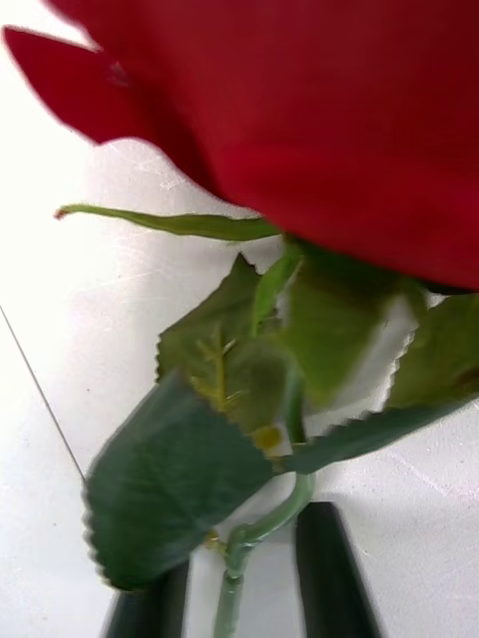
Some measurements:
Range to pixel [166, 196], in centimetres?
8.9 centimetres or so.
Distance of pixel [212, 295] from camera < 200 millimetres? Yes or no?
Yes.
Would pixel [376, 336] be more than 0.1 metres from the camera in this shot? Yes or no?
No.
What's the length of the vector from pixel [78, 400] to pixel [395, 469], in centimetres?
About 8.3 centimetres apart.
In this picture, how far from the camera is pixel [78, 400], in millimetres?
About 103 millimetres from the camera.
